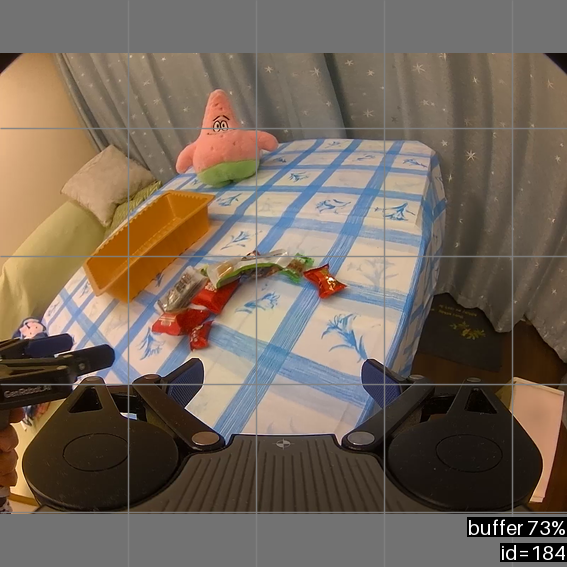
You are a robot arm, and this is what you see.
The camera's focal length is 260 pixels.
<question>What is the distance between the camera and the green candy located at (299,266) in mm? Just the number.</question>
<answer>330</answer>
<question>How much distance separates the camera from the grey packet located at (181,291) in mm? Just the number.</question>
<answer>350</answer>
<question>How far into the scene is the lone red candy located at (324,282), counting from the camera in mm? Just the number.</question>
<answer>299</answer>
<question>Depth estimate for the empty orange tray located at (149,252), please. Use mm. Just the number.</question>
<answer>393</answer>
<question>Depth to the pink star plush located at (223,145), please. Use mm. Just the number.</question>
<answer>515</answer>
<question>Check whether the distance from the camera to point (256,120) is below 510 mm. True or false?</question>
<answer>False.</answer>
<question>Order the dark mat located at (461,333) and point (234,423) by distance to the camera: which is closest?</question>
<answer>point (234,423)</answer>
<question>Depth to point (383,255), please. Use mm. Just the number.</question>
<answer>322</answer>
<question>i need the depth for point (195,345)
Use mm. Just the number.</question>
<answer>300</answer>
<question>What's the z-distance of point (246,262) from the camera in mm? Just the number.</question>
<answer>337</answer>
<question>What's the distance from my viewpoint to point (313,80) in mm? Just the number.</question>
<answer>535</answer>
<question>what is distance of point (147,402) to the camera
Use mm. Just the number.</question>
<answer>69</answer>
